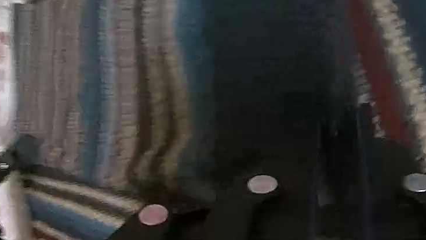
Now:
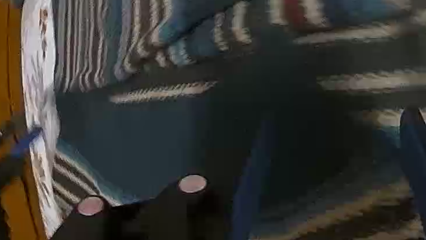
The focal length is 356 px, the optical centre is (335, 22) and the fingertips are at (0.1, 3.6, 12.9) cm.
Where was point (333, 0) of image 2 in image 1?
out of view
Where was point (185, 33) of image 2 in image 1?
[215, 176]
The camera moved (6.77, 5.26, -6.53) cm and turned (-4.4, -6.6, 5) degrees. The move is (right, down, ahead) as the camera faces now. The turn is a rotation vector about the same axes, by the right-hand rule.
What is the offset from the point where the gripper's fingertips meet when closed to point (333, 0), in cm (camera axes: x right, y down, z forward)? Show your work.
Same point in image 1: out of view, so can't triangulate
Depth by eye ≈ 17.2 cm
Right of the camera = (x − centre x) × depth / focal length = (333 − 335) × 17.2 / 356 = -0.1 cm
Down from the camera = (y − centre y) × depth / focal length = (0 − 22) × 17.2 / 356 = -1.1 cm
From the fingertips = (right, down, depth) − fingertips = (-0.1, -1.1, 17.2) − (0.1, 3.6, 12.9) = (-0.2, -4.7, 4.3) cm
Between the fingers? no
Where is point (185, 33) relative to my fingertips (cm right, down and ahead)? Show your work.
Same point in image 1: (215, 176)
Lens distortion: too large to triangulate
Depth by eye ≈ 22.5 cm
Right of the camera ≈ -10.1 cm
Down from the camera ≈ 0.7 cm
From the fingertips = (right, down, depth) − fingertips = (-10.1, 0.7, 22.5) − (0.1, 3.6, 12.9) = (-10.2, -2.9, 9.6) cm
Between the fingers? no
